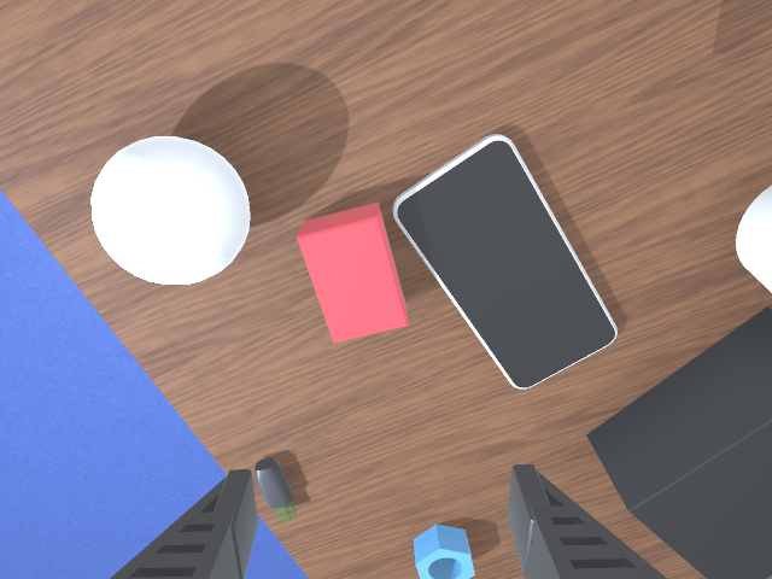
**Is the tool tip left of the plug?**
No.

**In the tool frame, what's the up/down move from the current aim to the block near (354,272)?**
Up: 7 mm.

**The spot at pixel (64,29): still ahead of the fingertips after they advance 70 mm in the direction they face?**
Yes.

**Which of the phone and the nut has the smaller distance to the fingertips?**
The phone.

